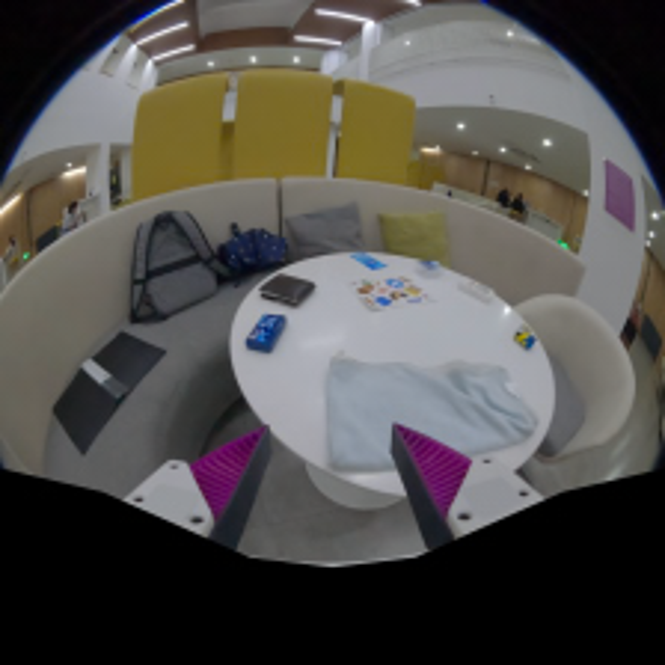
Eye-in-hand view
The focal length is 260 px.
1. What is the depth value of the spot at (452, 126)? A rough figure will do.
About 4.31 m
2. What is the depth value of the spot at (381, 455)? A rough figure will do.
About 0.31 m
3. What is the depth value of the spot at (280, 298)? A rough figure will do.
About 0.60 m
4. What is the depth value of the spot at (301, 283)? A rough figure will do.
About 0.65 m
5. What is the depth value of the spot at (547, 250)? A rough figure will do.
About 1.05 m
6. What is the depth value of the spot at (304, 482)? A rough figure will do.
About 0.89 m
